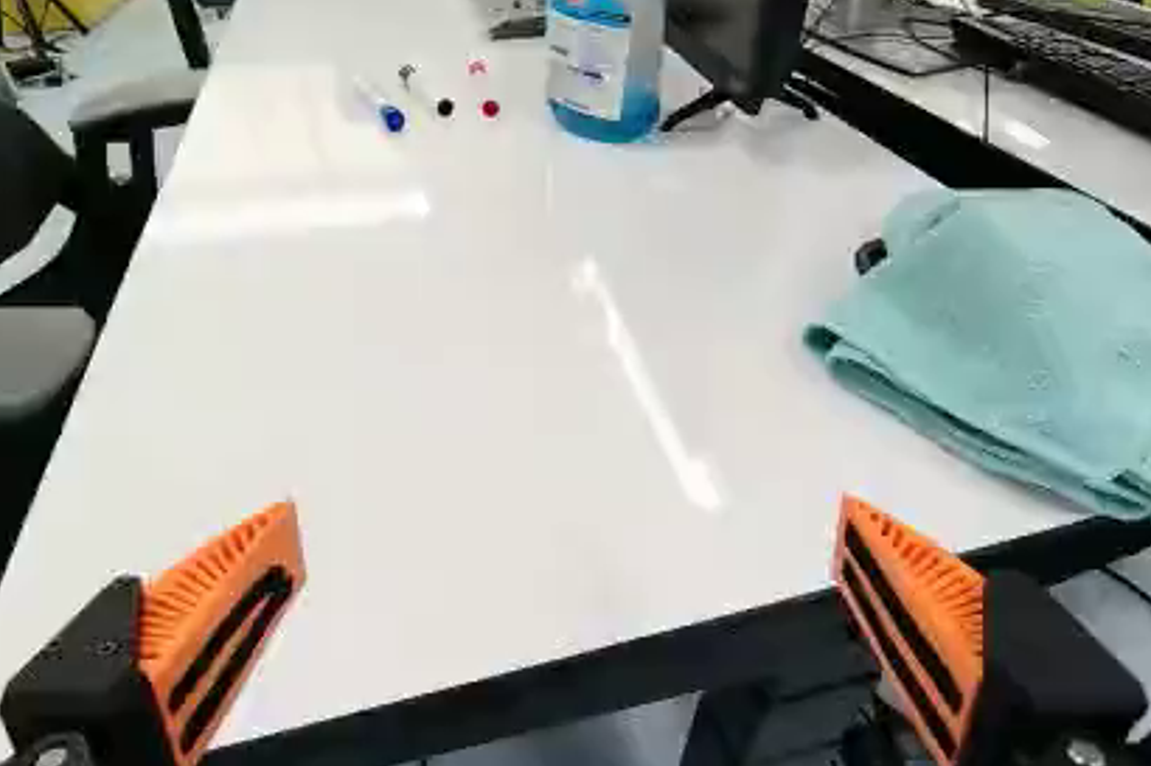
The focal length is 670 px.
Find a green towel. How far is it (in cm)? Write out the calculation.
Pixel: (1023, 329)
Endpoints: (978, 464), (1125, 224)
Apparent span = sqrt((1125 - 978)^2 + (464 - 224)^2) = 281 px
Actual span ≈ 13.7 cm
Depth = focal length * actual span / apparent span = 670 * 13.7 / 281 = 32.7 cm
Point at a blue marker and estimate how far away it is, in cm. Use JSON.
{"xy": [374, 99], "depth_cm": 65.3}
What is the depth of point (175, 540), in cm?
26.6
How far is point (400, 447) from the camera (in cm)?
31.1
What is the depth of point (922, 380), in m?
0.322
